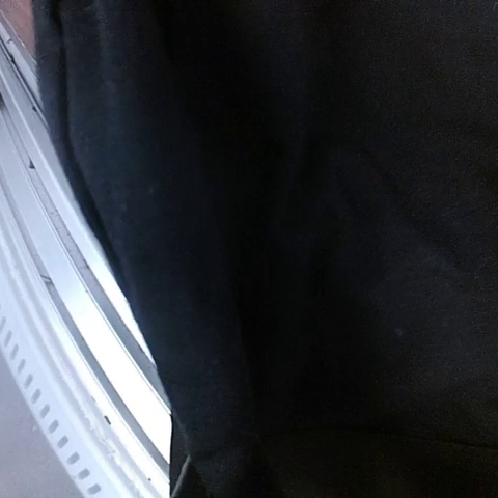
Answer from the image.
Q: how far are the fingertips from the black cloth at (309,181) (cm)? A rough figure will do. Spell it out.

eight centimetres

